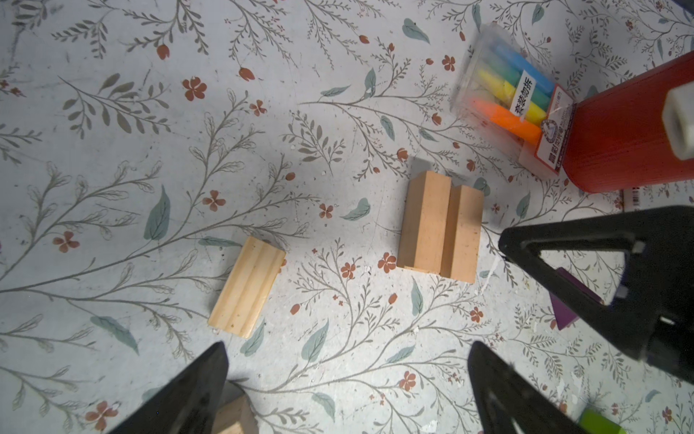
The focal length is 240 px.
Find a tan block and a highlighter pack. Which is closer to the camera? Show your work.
Tan block: pixel (420, 250), depth ~ 19.2 cm
Highlighter pack: pixel (519, 109), depth ~ 24.7 cm
Depths: 19.2 < 24.7
Closer to the camera: tan block
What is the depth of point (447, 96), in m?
0.248
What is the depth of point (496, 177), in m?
0.257
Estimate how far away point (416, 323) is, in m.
0.217
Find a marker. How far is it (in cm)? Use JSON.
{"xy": [528, 131], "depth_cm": 25.4}
